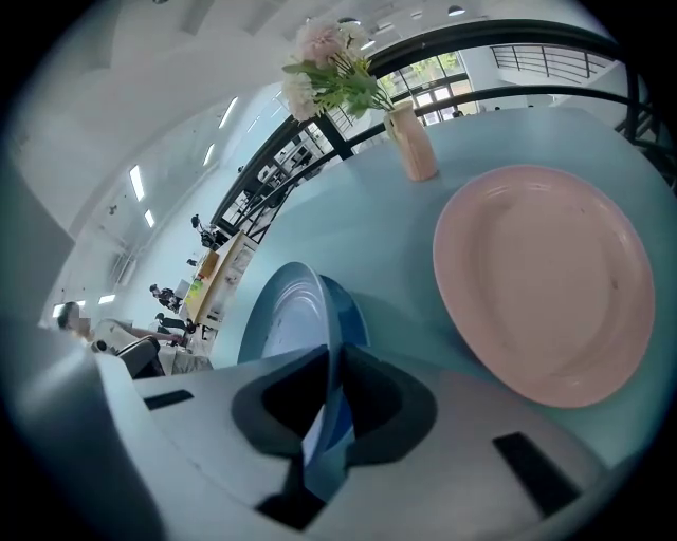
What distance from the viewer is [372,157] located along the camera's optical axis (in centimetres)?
41.4

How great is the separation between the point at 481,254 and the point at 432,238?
66mm

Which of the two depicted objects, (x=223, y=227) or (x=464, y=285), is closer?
(x=464, y=285)

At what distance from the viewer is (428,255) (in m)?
0.18

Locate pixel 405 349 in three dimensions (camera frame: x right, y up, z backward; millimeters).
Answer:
(70, -84, -146)

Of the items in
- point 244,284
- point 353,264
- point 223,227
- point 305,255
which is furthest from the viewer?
point 223,227

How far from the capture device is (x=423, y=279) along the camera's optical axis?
6.77 inches

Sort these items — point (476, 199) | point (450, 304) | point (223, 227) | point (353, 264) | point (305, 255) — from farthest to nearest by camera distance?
point (223, 227) > point (305, 255) > point (353, 264) > point (476, 199) > point (450, 304)

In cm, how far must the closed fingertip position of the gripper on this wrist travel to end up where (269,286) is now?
15.0

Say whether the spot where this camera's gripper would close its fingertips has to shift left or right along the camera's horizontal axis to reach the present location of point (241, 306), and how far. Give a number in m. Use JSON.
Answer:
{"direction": "left", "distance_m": 0.275}

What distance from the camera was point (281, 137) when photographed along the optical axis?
0.56m

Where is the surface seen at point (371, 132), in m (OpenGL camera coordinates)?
(0.132, 0.522, -0.502)

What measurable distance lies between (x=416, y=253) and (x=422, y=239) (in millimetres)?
23

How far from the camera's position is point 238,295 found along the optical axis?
482mm

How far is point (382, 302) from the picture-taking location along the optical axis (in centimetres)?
18.9

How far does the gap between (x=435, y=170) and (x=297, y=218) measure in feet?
1.29

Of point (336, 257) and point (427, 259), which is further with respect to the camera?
point (336, 257)

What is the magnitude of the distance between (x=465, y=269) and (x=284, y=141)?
80.6 cm

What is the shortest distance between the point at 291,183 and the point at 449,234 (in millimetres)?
898

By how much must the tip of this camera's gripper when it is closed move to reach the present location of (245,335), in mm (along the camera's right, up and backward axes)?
(-131, -49, -104)

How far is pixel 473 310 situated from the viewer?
109 mm

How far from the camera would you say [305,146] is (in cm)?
284.3

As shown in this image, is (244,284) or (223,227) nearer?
(244,284)

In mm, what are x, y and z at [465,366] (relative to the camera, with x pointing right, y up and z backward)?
(114, -88, -106)

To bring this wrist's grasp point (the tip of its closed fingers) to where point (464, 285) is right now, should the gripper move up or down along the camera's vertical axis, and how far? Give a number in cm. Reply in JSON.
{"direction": "up", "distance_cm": 3.6}

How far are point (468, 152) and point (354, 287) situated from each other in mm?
339

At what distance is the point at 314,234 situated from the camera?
0.37 m
